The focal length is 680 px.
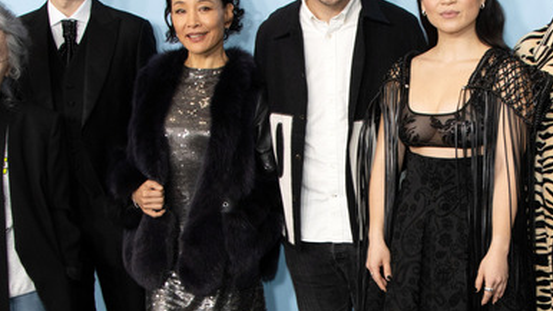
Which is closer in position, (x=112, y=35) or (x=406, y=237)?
(x=406, y=237)

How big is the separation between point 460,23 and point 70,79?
141cm

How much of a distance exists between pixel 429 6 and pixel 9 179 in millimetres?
1349

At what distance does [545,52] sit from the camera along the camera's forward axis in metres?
2.06

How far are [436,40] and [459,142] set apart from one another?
0.52 metres

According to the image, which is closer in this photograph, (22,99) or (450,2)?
(450,2)

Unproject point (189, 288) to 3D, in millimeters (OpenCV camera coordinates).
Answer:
(-282, 446, 2327)

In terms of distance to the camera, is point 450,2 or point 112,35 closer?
point 450,2

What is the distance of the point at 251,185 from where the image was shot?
7.44 feet

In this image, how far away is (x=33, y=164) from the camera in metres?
2.21

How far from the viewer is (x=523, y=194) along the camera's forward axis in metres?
1.91

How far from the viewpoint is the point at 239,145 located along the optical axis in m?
2.25

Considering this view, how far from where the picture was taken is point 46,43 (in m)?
2.64

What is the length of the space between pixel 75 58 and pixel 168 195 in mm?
647

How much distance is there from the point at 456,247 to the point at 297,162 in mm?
622

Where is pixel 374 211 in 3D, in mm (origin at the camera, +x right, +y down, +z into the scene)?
(304, 173, 2088)

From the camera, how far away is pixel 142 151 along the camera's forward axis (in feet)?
7.56

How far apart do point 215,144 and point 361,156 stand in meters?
0.47

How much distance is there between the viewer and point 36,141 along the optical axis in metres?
2.22

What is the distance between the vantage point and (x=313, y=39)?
233cm

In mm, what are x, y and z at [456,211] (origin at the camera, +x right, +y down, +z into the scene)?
(521, 162, 1929)
